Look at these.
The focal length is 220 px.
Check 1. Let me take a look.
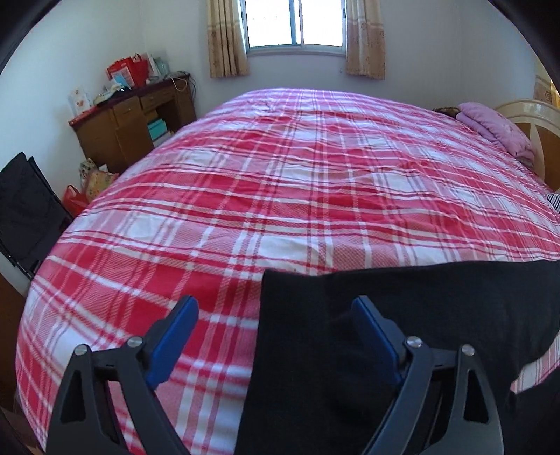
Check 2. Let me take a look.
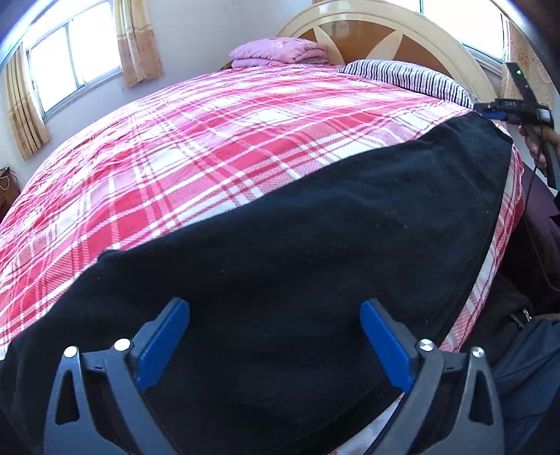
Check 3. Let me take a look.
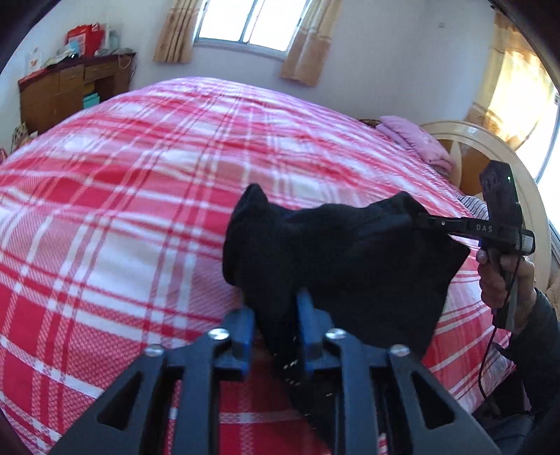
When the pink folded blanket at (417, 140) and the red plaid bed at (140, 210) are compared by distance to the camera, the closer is the red plaid bed.
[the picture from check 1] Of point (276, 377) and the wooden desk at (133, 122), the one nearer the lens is point (276, 377).
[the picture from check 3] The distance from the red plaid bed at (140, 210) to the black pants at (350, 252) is 6.4 inches.
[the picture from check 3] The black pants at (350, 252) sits 5.5 inches from the camera.
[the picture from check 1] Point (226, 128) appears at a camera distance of 17.0 inches.
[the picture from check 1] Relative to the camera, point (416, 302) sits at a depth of 6.0 inches.
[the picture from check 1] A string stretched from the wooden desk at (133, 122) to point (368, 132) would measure 61.9 inches.
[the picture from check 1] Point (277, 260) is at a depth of 7.6 inches.
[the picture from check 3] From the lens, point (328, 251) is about 5.2 inches away.
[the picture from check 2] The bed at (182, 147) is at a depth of 10.0 inches.
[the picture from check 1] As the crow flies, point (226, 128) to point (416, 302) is 18.8 inches.
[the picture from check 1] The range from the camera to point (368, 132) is 17.8 inches.
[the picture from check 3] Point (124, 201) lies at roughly 5.8 inches from the camera.
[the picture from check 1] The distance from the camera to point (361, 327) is 3.8 inches.
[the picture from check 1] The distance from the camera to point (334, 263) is 7.5 inches.
